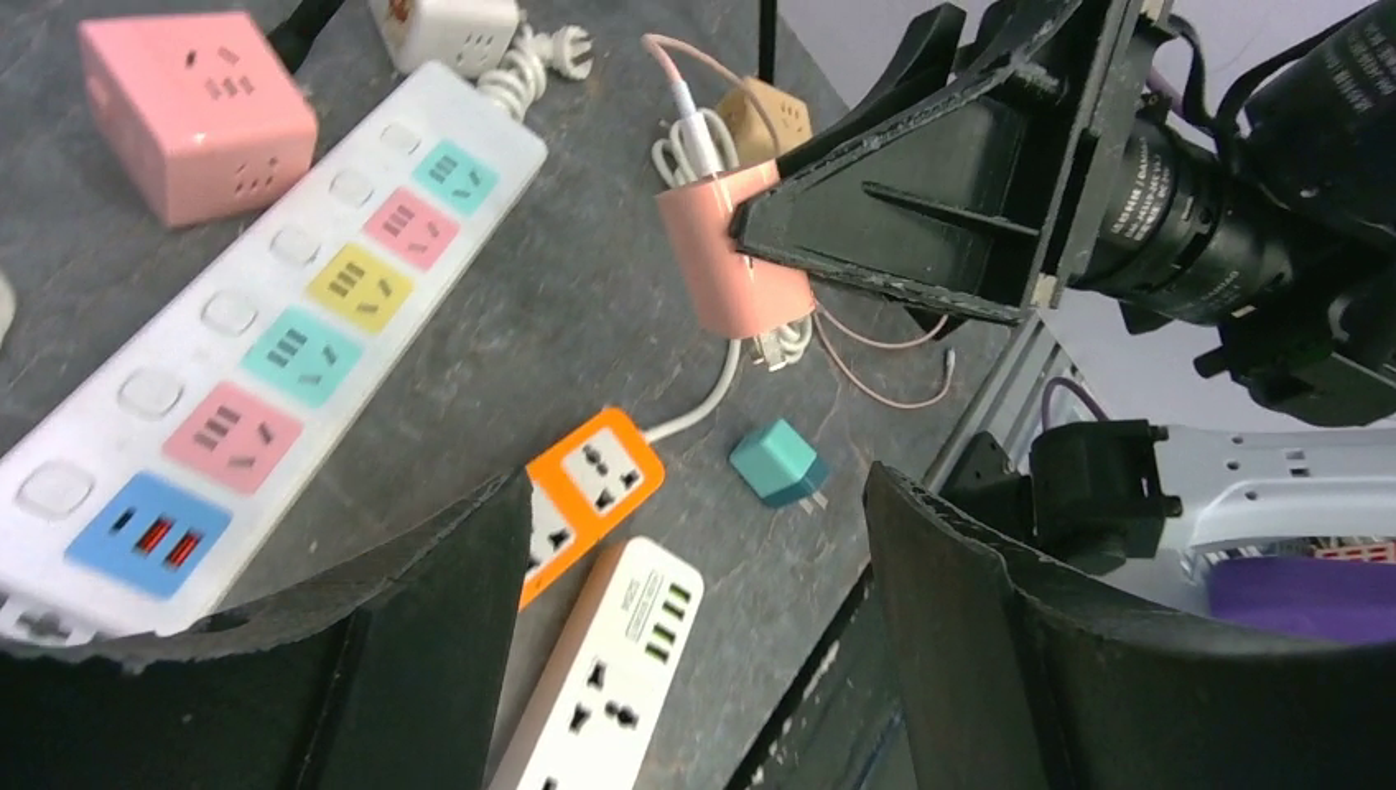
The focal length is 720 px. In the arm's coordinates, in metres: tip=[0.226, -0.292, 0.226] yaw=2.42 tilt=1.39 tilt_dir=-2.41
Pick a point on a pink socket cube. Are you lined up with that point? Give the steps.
Pink socket cube: at (201, 111)
Spot straight below the gripper: (440, 629)
Offset right in the picture ≈ -0.138 m
Offset up in the picture ≈ 0.172 m
Picture right, in the arm's axes = (cos(yaw), sin(yaw)) = (cos(2.42), sin(2.42)) = (-0.751, 0.661)
Picture up, in the arm's axes = (-sin(yaw), cos(yaw)) = (-0.661, -0.751)
Move = offset right × picture right + offset up × picture up = -0.138 × (-0.751, 0.661) + 0.172 × (-0.661, -0.751) = (-0.010, -0.220) m
Goal = tip + move = (0.226, -0.292) + (-0.010, -0.220) = (0.216, -0.512) m
Distance to move = √((-0.010)² + (-0.220)²) = 0.220 m
Lined up (within 0.02 m)? 0.220 ≥ 0.02, so no
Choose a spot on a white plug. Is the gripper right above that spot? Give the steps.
White plug: at (578, 744)
Spot straight below the gripper: (440, 629)
Offset right in the picture ≈ 0.057 m
Offset up in the picture ≈ -0.045 m
Picture right, in the arm's axes = (cos(yaw), sin(yaw)) = (cos(2.42), sin(2.42)) = (-0.751, 0.661)
Picture up, in the arm's axes = (-sin(yaw), cos(yaw)) = (-0.661, -0.751)
Move = offset right × picture right + offset up × picture up = 0.057 × (-0.751, 0.661) + (-0.045) × (-0.661, -0.751) = (-0.013, 0.071) m
Goal = tip + move = (0.226, -0.292) + (-0.013, 0.071) = (0.213, -0.221) m
Distance to move = √((-0.013)² + 0.071²) = 0.072 m
Lined up (within 0.02 m)? 0.072 ≥ 0.02, so no
